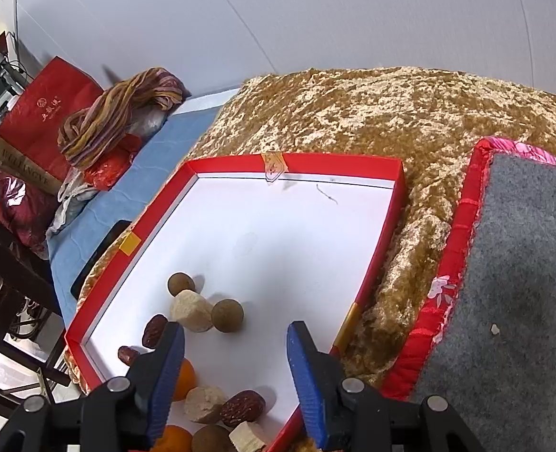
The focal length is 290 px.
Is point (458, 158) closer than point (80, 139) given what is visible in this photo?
Yes

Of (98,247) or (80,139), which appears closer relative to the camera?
(98,247)

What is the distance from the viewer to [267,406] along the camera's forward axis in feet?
0.489

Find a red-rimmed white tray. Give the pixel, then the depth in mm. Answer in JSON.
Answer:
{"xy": [294, 164], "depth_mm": 258}

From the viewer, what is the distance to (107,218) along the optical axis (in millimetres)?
459

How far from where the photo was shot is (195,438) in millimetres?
131

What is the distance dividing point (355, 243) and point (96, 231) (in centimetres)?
44.5

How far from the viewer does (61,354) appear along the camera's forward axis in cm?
75.4

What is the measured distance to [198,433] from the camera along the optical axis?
0.134 metres

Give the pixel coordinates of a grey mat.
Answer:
[542,276]

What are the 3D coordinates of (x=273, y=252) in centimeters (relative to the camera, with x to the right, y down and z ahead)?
(-0.3, 2.1, 22.7)

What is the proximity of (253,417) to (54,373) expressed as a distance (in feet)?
3.327

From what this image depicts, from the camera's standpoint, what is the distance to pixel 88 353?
0.807ft

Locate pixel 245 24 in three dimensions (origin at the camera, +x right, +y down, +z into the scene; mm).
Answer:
(-36, -314, 376)

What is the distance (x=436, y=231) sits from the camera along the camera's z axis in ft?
0.557

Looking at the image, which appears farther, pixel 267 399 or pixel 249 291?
pixel 249 291

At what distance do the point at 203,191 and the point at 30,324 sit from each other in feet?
4.989

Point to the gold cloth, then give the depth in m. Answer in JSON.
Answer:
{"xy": [380, 109], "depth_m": 0.271}

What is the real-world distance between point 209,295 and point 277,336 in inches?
2.96

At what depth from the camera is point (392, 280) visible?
0.543 feet
